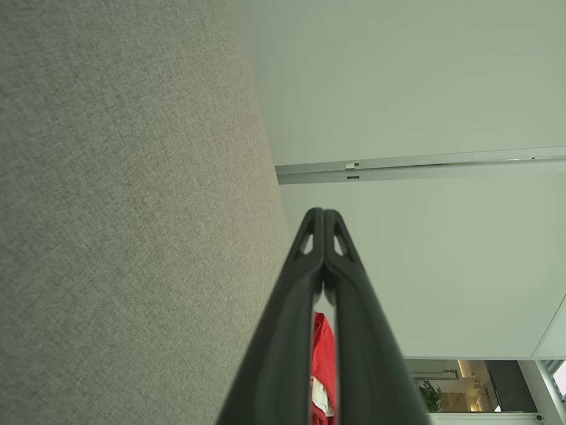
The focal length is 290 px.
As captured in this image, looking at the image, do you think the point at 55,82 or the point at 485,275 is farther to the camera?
the point at 485,275

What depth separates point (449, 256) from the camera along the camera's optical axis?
93.1 centimetres

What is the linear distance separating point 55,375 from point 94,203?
8.1 cm

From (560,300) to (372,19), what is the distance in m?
1.181

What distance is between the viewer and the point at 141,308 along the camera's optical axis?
0.184 meters

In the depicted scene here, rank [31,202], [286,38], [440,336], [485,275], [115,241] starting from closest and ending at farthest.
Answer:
[31,202] → [115,241] → [286,38] → [485,275] → [440,336]

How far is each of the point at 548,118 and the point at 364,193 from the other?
49.1 centimetres

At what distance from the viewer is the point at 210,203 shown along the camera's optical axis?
10.11 inches

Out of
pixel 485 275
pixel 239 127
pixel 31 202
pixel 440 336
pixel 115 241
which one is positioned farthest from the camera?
pixel 440 336

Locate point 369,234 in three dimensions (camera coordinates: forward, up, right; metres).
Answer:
(0.938, -0.074, 0.290)

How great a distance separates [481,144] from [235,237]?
0.714m

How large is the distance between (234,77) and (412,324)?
121.2 centimetres

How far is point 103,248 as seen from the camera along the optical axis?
160mm

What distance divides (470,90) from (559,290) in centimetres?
85.7

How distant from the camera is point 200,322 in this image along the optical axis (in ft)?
0.789

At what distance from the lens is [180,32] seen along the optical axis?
0.223 m

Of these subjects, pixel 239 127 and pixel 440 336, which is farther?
pixel 440 336

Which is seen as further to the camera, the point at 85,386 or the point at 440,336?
the point at 440,336

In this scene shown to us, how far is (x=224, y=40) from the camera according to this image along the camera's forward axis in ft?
0.979

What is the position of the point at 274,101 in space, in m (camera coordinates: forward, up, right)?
(0.729, 0.280, -0.020)

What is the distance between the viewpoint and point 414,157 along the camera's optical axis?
29.49 inches

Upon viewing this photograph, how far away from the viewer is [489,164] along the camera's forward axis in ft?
2.364

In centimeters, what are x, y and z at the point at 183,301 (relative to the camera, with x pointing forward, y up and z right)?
(22.1, -6.6, -7.2)
